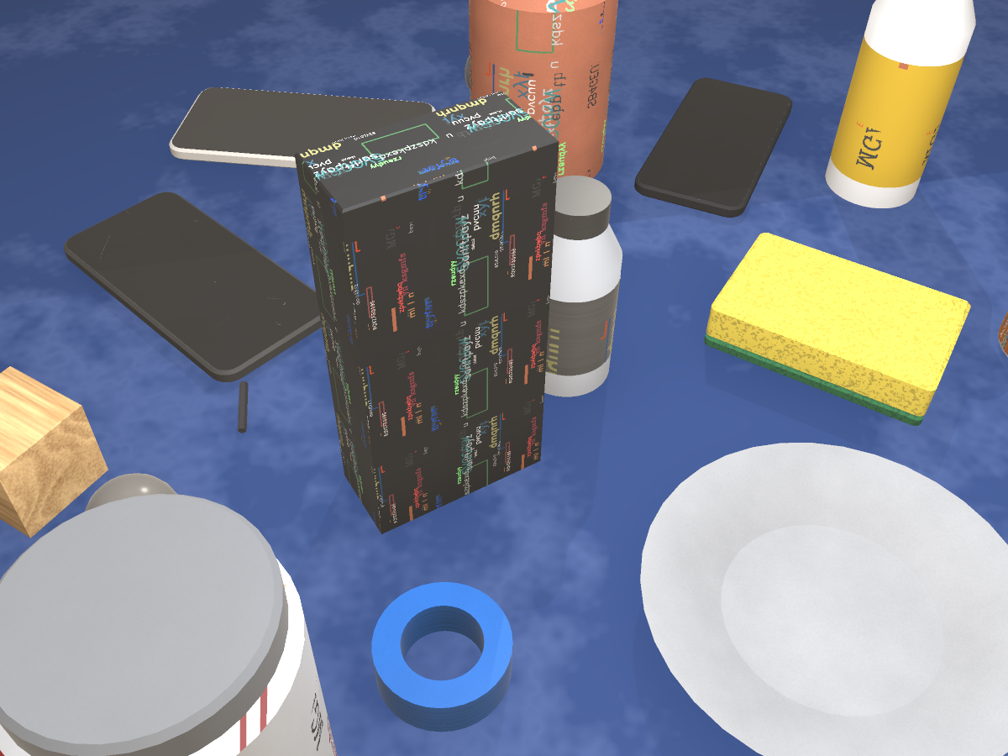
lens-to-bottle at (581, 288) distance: 46.1 cm
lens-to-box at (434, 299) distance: 37.5 cm
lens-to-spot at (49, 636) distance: 26.1 cm
